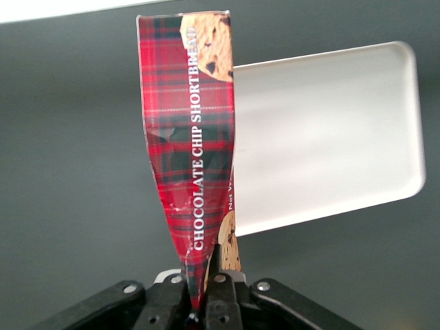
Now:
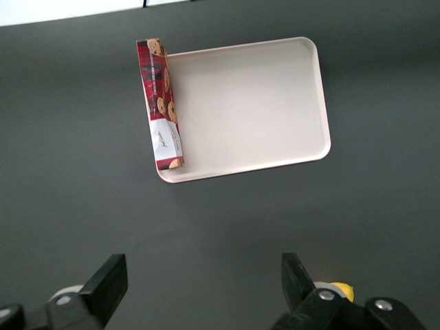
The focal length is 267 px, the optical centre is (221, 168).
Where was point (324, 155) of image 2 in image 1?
[416, 192]
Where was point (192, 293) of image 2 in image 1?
out of view
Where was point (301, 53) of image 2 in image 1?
[392, 62]
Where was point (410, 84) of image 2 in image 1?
out of view
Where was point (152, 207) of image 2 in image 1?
hidden
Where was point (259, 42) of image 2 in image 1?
[344, 50]
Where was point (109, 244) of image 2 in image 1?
hidden
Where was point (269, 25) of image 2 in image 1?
[354, 25]
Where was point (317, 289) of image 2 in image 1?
on the gripper
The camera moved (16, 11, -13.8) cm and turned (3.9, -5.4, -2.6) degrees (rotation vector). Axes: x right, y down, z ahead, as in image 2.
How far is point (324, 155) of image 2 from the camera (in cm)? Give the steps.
In image 1: (416, 192)
Lens distortion: small
Without the rotation = (416, 192) rotated by (-3.9, 5.4, 2.6) degrees = (458, 223)
Parallax in x = 458 - 324 = 134 px
Pixels from centre = 458 - 221 = 237 px
Depth = (focal length * move right - pixels from centre * move ahead) / parallax = (267 * 16 - 237 * (-13.8)) / 134 = (4272 - (-3270.6)) / 134 = 7542.6 / 134 = 56.3 cm
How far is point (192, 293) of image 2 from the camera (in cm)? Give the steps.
In image 1: out of view, so can't triangulate
Estimated depth ~ 55.2 cm
